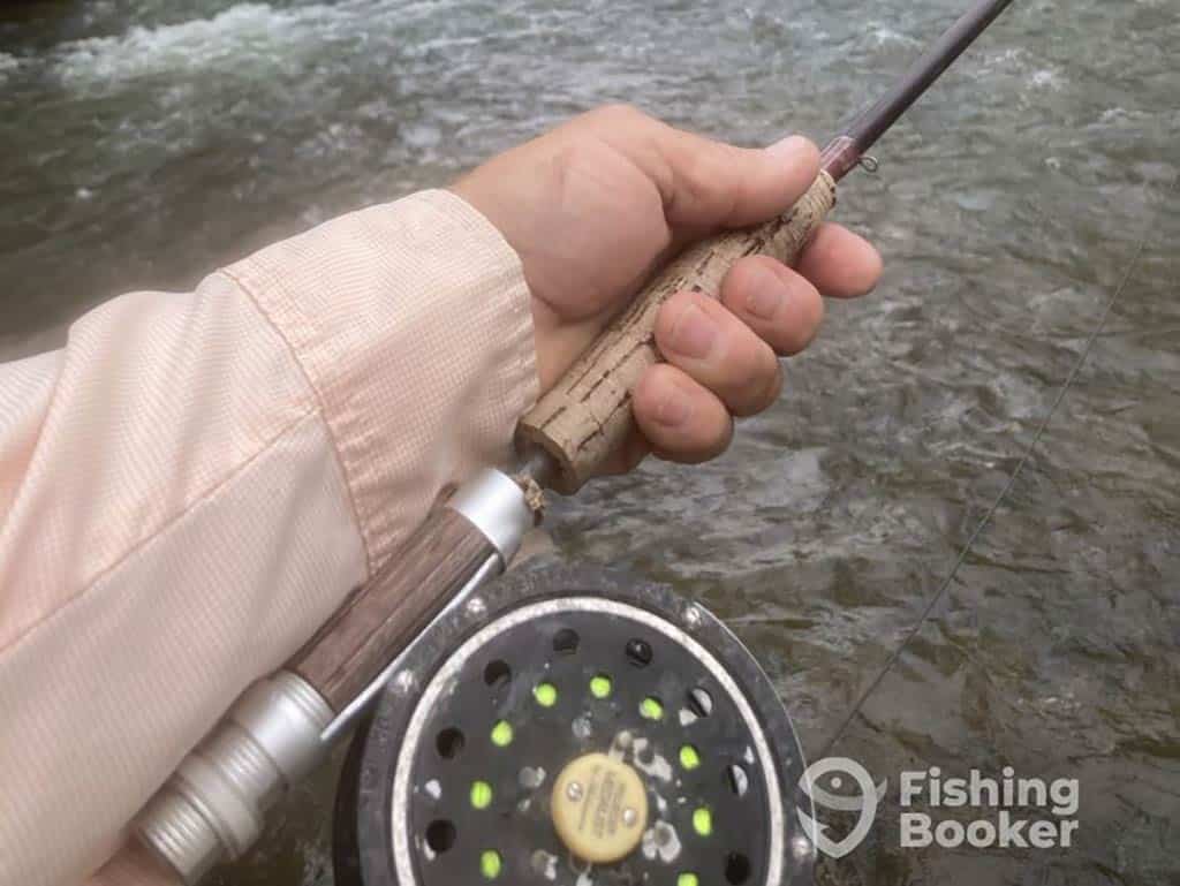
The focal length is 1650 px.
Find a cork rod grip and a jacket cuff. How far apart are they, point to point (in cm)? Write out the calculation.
Cork rod grip: pixel (633, 342), depth ~ 61.6 cm
Jacket cuff: pixel (402, 346), depth ~ 54.3 cm
Gap in the image plane ~ 7.8 cm
Depth gap = 61.6 - 54.3 = 7.3 cm
Distance = sqrt(gap in the image plane**2 + depth gap**2) = sqrt(7.8**2 + 7.3**2) = 10.7 cm
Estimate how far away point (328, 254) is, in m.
0.547
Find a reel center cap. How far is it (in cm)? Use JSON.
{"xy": [599, 808], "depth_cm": 44.0}
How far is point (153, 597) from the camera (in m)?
0.477
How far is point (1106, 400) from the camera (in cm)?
82.4
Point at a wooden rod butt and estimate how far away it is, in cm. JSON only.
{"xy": [393, 606], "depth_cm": 49.4}
